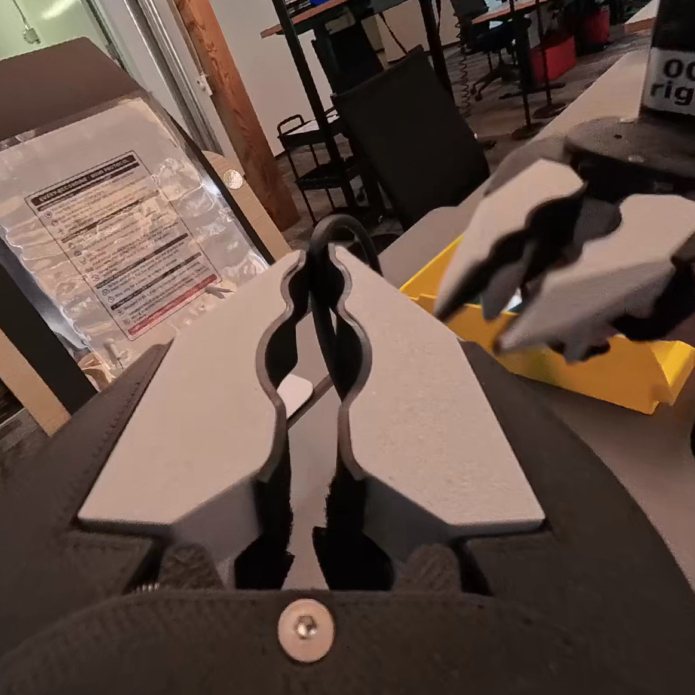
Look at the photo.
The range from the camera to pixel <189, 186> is 54 cm.
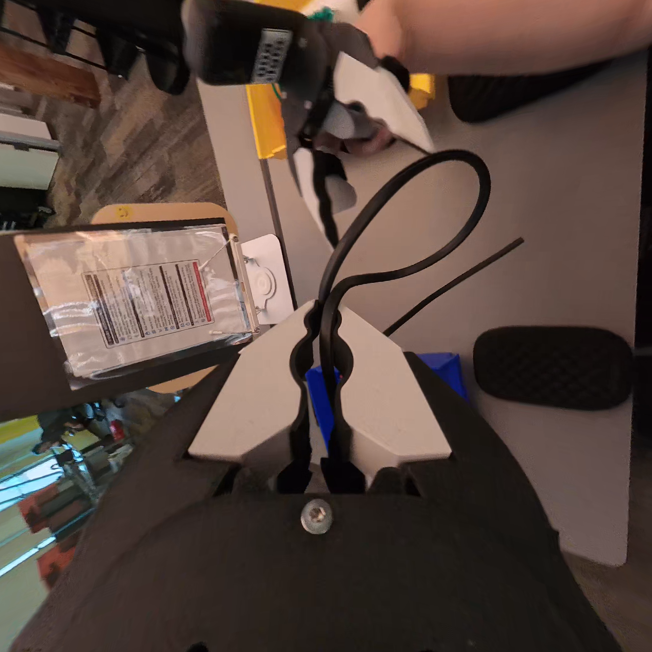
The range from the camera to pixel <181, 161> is 191 cm.
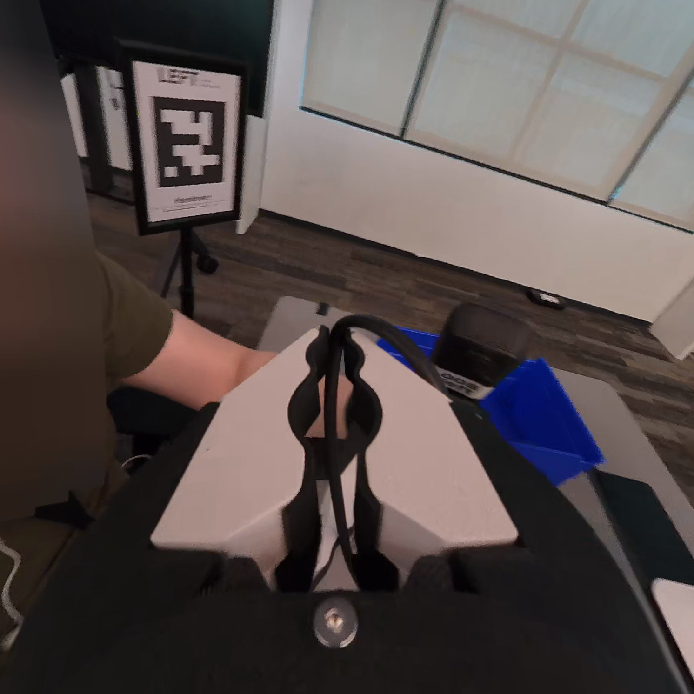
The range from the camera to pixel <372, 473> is 8 cm.
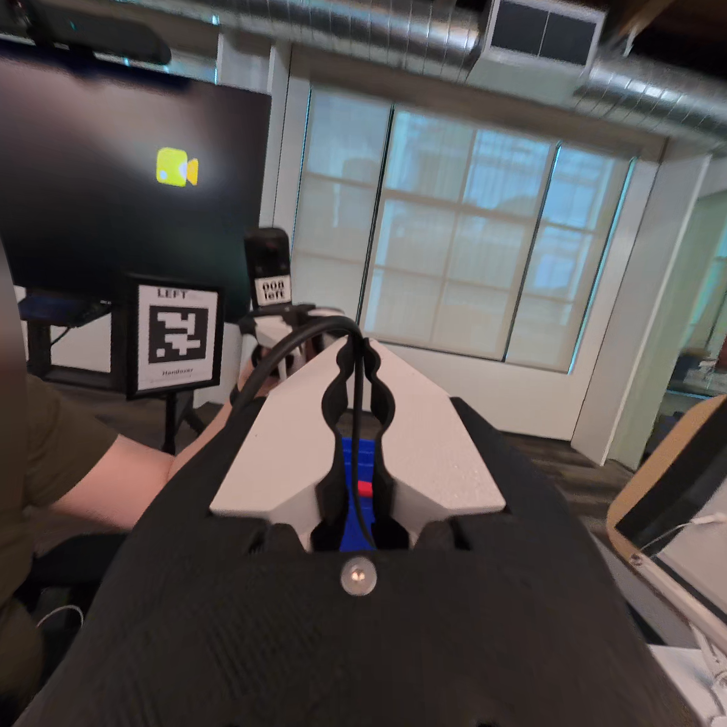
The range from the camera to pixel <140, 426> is 212 cm.
